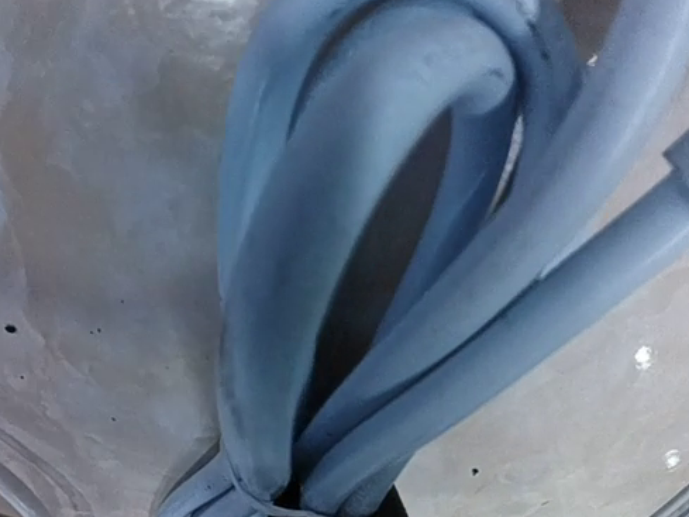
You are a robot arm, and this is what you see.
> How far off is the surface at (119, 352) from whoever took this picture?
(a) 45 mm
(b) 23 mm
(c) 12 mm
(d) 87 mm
d
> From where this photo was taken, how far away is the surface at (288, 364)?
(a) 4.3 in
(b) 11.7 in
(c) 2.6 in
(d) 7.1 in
c
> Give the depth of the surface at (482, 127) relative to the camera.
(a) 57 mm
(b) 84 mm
a
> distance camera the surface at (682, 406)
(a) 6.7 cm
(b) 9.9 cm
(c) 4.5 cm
b
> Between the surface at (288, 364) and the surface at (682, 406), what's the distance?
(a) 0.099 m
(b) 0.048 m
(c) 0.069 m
a
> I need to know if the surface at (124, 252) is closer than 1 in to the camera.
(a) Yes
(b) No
b
